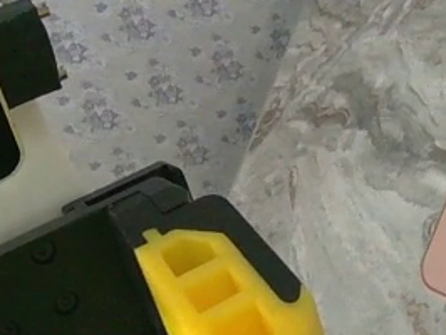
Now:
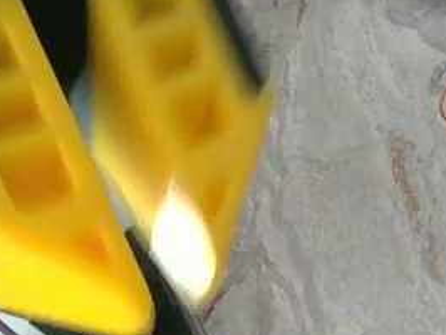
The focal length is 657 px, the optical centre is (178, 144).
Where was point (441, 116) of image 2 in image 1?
[424, 282]
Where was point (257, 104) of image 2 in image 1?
moved
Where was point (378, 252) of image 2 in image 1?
out of view
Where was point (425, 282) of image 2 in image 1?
out of view
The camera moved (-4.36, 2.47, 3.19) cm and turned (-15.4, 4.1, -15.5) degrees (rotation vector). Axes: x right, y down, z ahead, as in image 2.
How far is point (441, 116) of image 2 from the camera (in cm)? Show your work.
Match in image 1: (424, 282)
Lens distortion: small
Without the rotation = (424, 282) rotated by (15.4, -4.1, 15.5) degrees = (345, 156)
Disparity in x = 345 - 441 = -96 px
Pixels from centre = 345 - 178 = 167 px
Depth = (focal length * move right - pixels from centre * move ahead) / disparity = (657 * (-4.36) - 167 * 3.19) / (-96) = (-2864.52 - 532.73) / (-96) = -3397.25 / (-96) = 35.4 cm
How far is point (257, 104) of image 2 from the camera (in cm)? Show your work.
Match in image 1: it moved, so can't triangulate
Depth: about 12.2 cm
